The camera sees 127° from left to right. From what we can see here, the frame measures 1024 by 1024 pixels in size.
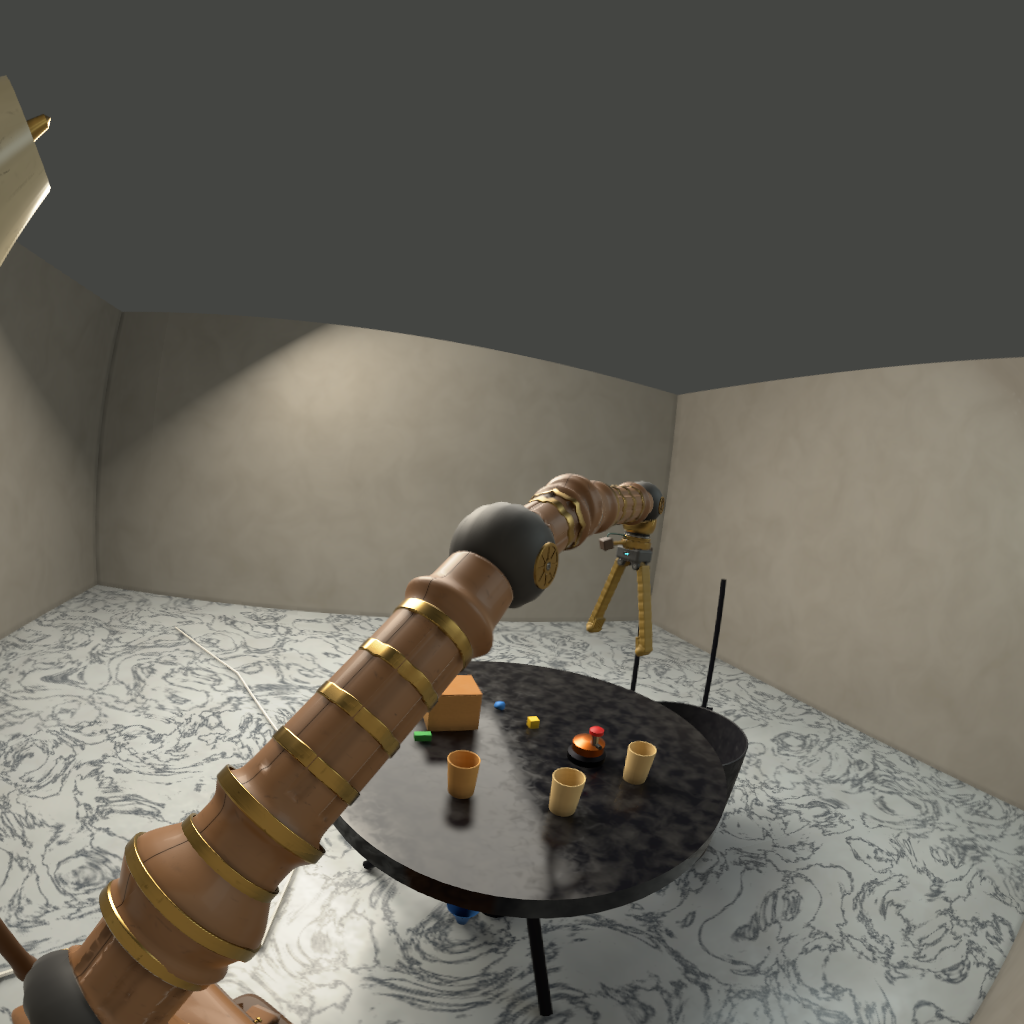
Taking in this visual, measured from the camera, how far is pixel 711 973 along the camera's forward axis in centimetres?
83.5

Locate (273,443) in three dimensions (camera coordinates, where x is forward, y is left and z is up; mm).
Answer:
(3693, 2115, 607)

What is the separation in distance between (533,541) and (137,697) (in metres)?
2.732

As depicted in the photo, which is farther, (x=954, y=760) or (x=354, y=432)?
(x=354, y=432)

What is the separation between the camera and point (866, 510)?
2.679m

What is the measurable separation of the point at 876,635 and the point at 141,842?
369.6 cm

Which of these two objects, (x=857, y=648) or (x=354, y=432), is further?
(x=354, y=432)

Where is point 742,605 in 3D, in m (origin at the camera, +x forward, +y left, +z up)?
(3.801, -2.105, -0.854)

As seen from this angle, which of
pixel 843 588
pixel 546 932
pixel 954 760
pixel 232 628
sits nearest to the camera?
pixel 546 932

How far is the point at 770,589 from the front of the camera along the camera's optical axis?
351.2 centimetres

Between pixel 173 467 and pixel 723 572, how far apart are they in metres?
5.239

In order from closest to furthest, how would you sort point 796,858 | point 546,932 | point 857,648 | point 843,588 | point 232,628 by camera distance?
point 546,932 < point 796,858 < point 857,648 < point 843,588 < point 232,628

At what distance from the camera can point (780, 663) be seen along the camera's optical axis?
3.275m

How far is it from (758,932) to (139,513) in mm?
5129

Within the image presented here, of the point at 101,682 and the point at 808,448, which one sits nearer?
the point at 101,682

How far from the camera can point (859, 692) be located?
2.501 m

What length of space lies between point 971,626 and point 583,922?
2759mm

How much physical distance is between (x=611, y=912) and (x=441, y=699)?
106.5 centimetres

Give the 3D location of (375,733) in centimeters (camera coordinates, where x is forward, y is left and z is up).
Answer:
(33.9, 11.2, -18.3)

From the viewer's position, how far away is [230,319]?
3410 millimetres

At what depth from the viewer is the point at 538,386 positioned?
4429mm

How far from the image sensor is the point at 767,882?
1225 mm

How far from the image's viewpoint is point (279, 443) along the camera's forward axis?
3.711m
